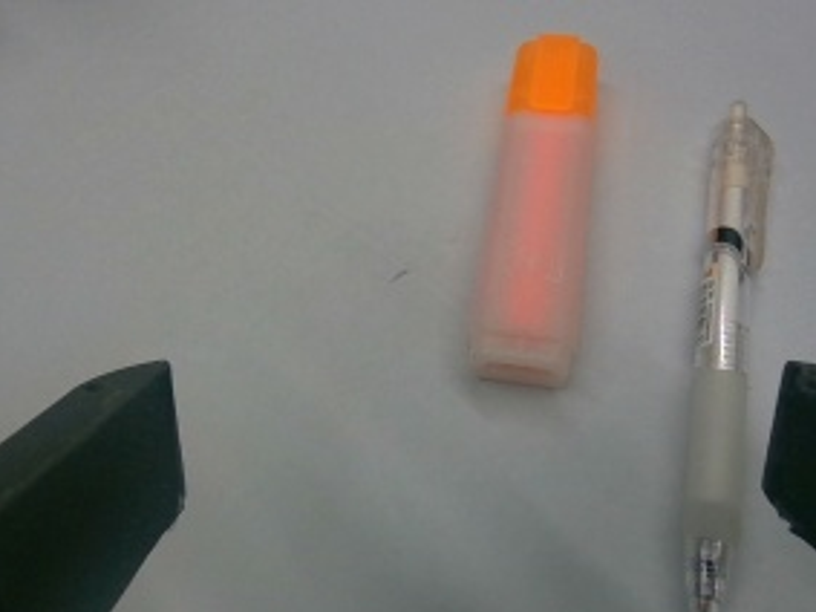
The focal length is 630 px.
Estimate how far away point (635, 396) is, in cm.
14.8
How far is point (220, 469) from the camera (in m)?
0.15
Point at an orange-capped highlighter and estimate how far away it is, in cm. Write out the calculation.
Pixel: (540, 217)
Opposite edges: (490, 202), (590, 216)
Span in the image = √((590 − 490)² + (216 − 202)²) = 101 px
True span ≈ 2.6 cm
Depth = focal length × true span / span in the image = 630 × 2.6 / 101 = 16.2 cm
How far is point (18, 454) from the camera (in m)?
0.07
